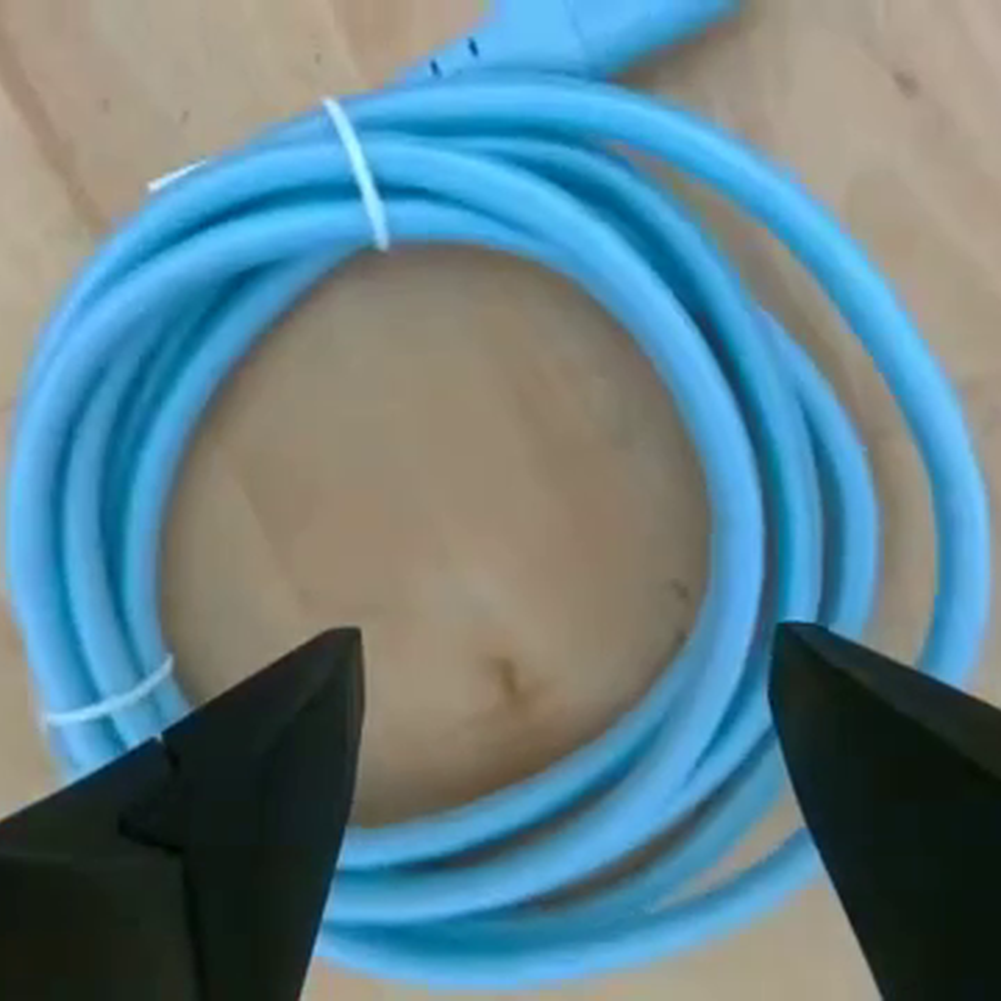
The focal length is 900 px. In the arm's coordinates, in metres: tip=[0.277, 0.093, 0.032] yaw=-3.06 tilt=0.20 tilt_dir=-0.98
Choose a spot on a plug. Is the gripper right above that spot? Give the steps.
Plug: pixel (557, 45)
Going straight down, the gripper lands at: (566, 573)
Error right in the image ≈ -0.003 m
Error up in the image ≈ 0.077 m
Image right, in the arm's axes = (cos(yaw), sin(yaw)) = (cos(-3.06), sin(-3.06)) = (-0.997, -0.082)
Image up, in the arm's axes = (-sin(yaw), cos(yaw)) = (0.082, -0.997)
Move = error right × image right + error up × image up = -0.003 × (-0.997, -0.082) + 0.077 × (0.082, -0.997) = (0.009, -0.077) m
New position = tip + move = (0.277, 0.093) + (0.009, -0.077) = (0.286, 0.016) m
Length of the move = √(0.009² + (-0.077)²) = 0.078 m
Lined up (within 0.02 m)? 0.078 ≥ 0.02, so no
